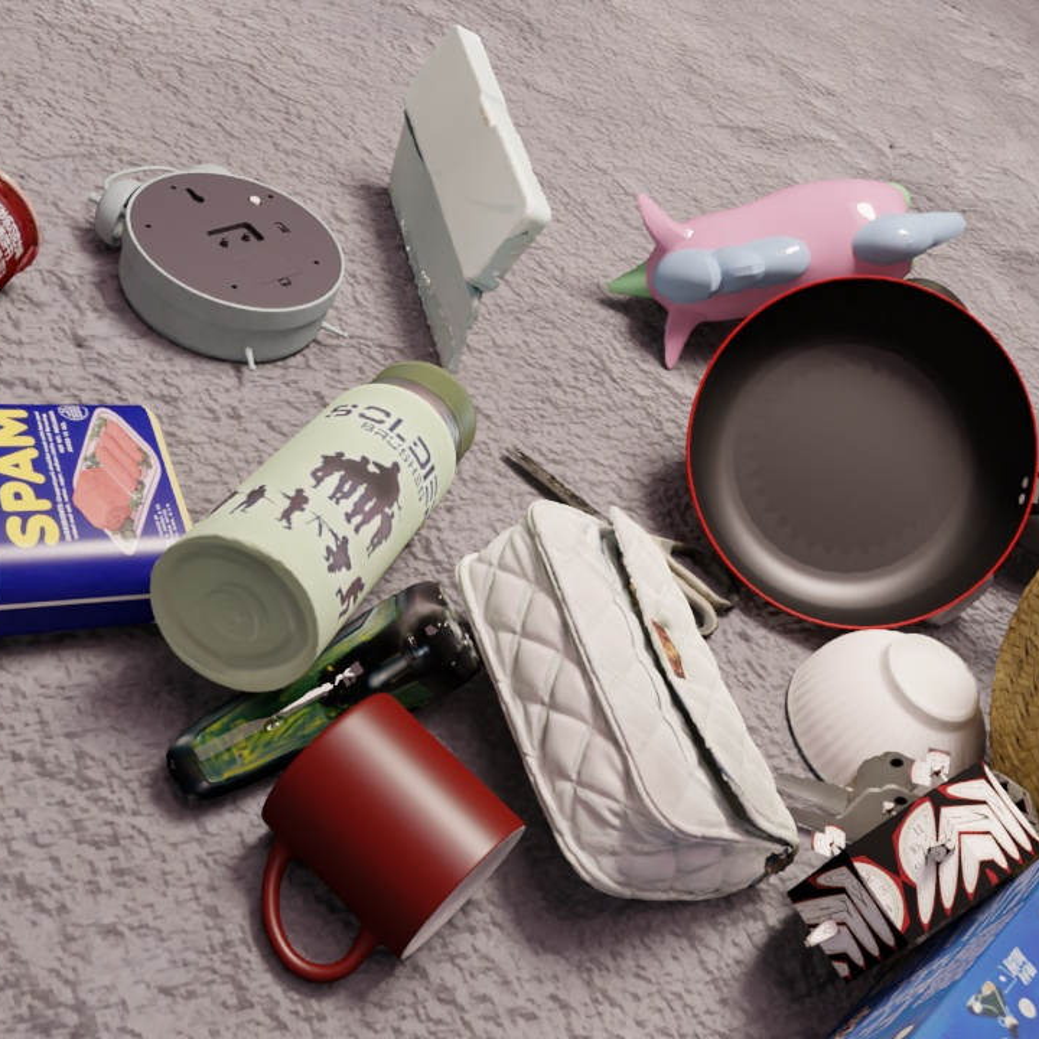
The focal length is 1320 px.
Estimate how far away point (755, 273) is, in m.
0.869
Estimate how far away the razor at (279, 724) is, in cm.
58.9
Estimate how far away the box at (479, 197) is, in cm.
82.7
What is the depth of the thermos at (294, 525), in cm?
64.1
